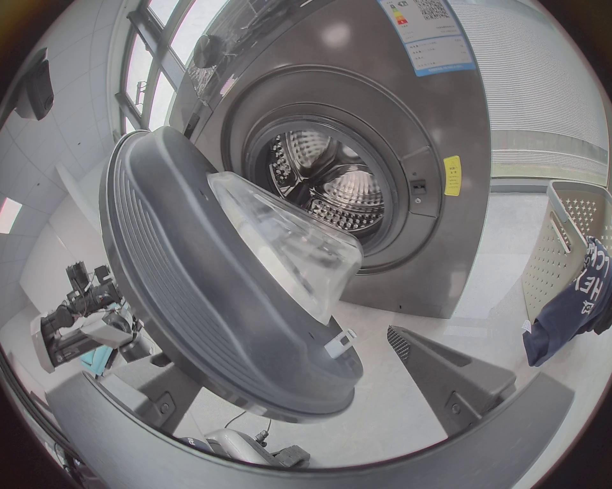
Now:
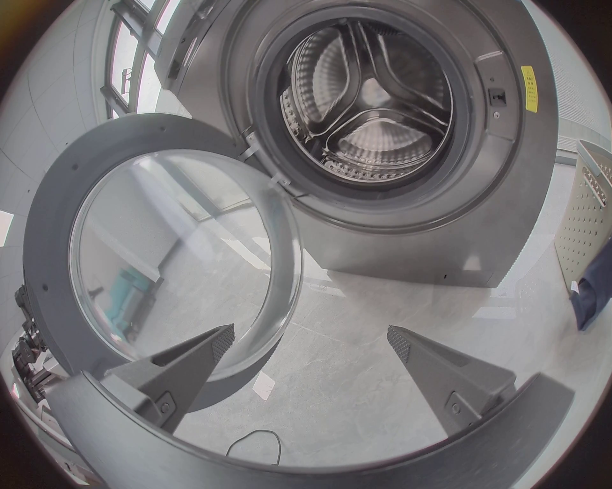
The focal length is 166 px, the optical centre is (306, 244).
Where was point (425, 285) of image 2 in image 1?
[387, 312]
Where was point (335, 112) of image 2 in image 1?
[321, 162]
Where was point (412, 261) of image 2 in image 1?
[371, 292]
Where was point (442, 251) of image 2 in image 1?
[391, 288]
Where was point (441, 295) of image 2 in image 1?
[400, 322]
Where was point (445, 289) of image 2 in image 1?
[404, 317]
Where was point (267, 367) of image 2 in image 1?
hidden
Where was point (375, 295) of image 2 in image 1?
[346, 316]
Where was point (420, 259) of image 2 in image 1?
[376, 292]
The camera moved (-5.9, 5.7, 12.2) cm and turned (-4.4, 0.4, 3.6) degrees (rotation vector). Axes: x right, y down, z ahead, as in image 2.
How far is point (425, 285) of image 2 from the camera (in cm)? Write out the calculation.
Same point in image 1: (387, 312)
Lens distortion: too large to triangulate
Estimated depth ≈ 42.5 cm
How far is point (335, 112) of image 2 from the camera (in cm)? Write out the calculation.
Same point in image 1: (321, 162)
Lens distortion: too large to triangulate
Estimated depth ≈ 41.6 cm
